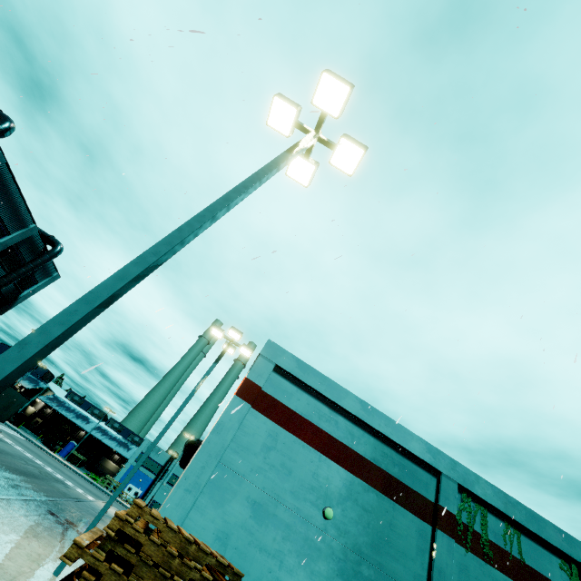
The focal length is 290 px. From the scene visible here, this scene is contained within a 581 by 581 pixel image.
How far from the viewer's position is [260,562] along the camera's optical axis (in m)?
10.7

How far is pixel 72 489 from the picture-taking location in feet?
95.9

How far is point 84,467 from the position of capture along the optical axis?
199 ft

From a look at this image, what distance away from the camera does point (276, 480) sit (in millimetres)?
12344

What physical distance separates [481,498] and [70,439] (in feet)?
263

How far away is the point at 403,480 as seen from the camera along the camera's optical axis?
14102 millimetres

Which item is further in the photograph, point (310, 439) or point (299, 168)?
point (310, 439)

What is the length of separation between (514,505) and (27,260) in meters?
44.9

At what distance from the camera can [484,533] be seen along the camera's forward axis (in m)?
13.9

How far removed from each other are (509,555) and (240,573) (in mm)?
16895

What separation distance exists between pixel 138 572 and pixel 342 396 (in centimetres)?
1247

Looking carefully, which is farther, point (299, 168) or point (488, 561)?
point (488, 561)

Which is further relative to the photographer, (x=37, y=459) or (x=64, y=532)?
(x=37, y=459)

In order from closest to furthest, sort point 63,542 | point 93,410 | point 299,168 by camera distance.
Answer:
point 299,168
point 63,542
point 93,410

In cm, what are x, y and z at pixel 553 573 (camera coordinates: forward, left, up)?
(1395, -1262, -1358)

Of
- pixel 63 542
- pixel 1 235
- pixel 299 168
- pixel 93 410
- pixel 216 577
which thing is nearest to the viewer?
pixel 216 577

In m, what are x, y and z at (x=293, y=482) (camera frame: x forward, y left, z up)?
(12.52, -0.14, -8.27)

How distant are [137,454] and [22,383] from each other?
26773mm

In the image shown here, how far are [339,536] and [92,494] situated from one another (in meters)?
38.7

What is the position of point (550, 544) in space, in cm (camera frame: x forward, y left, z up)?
(1459, -1306, -1274)

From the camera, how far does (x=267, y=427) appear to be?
44.1 ft

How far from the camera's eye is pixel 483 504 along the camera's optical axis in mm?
14750

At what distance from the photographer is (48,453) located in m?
47.2
